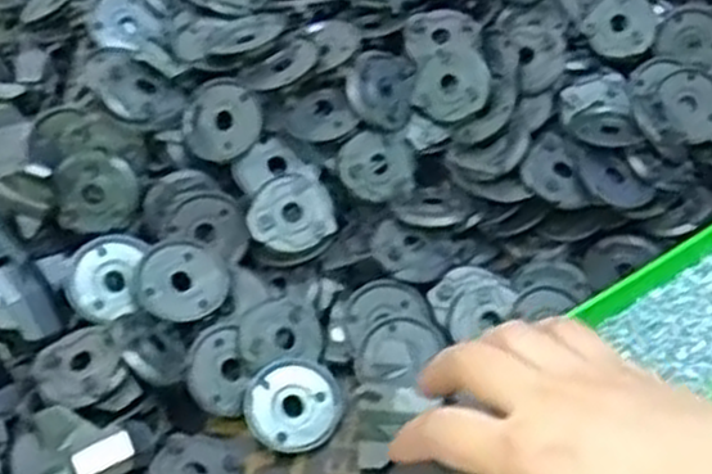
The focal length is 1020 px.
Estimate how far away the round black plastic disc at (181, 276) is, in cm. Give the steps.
Edge pixels: (131, 281), (231, 281)
Physical size ≈ 5.0 cm
Size in pixels = 231 − 131 = 100 px
Depth = focal length × physical size / size in pixels = 1020 × 5.0 / 100 = 51.0 cm
